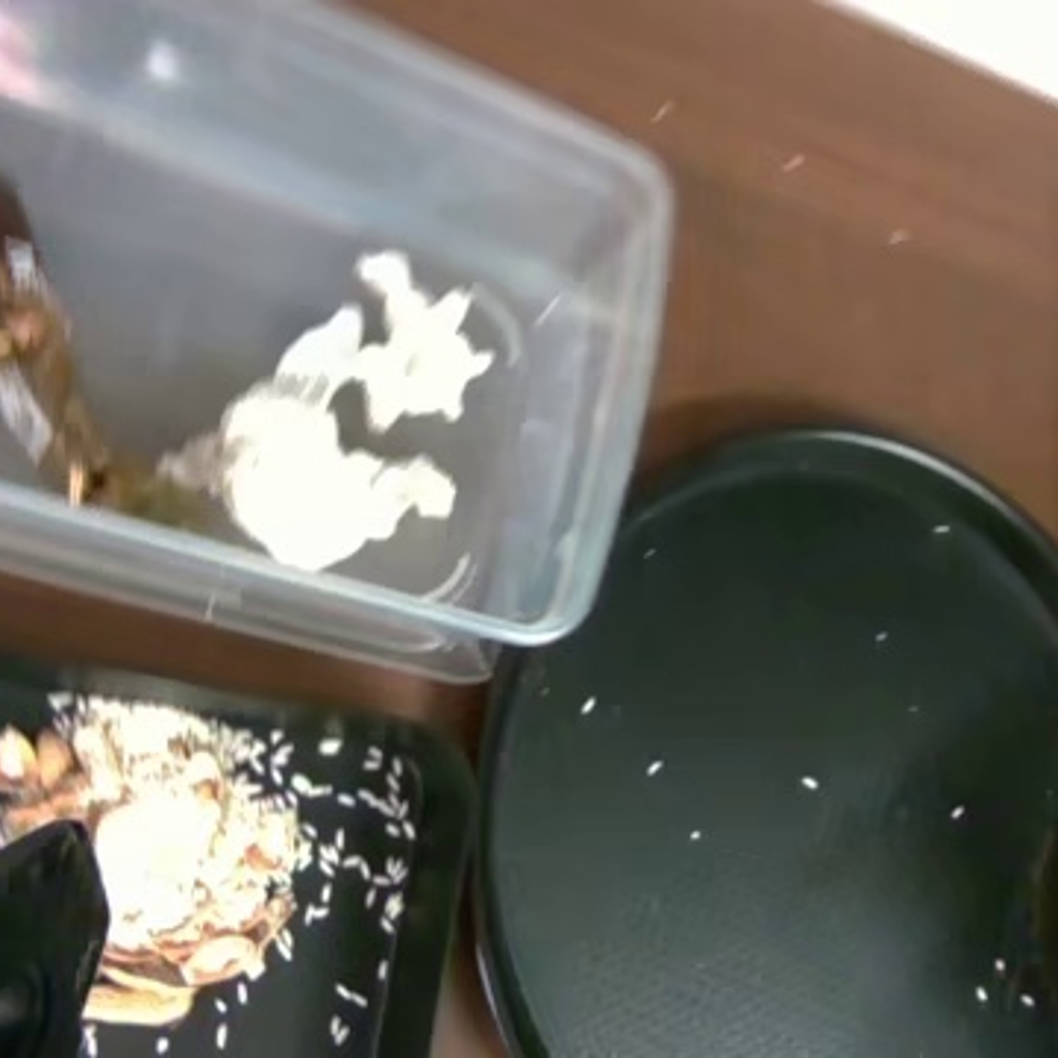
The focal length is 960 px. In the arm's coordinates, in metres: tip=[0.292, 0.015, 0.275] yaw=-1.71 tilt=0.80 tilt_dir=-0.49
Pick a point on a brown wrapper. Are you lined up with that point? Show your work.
Brown wrapper: pixel (16, 324)
Where the gripper would land if lowered straight down: (311, 819)
Offset right in the image ~ -0.116 m
Offset up in the image ~ 0.162 m
Image right, in the arm's axes = (cos(yaw), sin(yaw)) = (cos(-1.71), sin(-1.71)) = (-0.139, -0.990)
Image up, in the arm's axes = (-sin(yaw), cos(yaw)) = (0.990, -0.139)
Move = offset right * image right + offset up * image up = -0.116 * (-0.139, -0.990) + 0.162 * (0.990, -0.139) = (0.177, 0.092) m
Goal = tip + move = (0.292, 0.015) + (0.177, 0.092) = (0.469, 0.107) m
Distance to move = sqrt(0.177**2 + 0.092**2) = 0.199 m
Lined up (within 0.02 m)? 0.199 >= 0.02, so no
